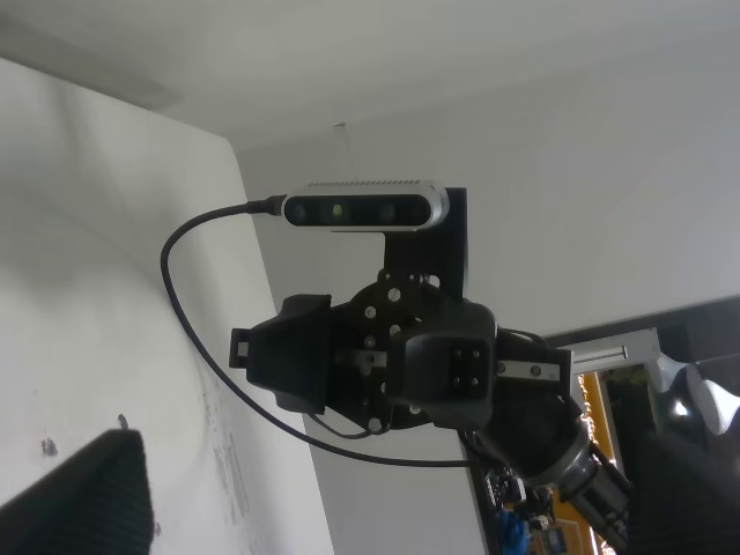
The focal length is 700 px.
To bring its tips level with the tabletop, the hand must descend 7.0 inches.
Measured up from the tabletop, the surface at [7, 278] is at 0.0 inches.
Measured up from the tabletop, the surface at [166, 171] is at 0.0 inches.
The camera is 7.6 inches above the tabletop.
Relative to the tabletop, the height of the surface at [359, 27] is 7.1 inches.
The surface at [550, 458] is 9.0 inches above the tabletop.
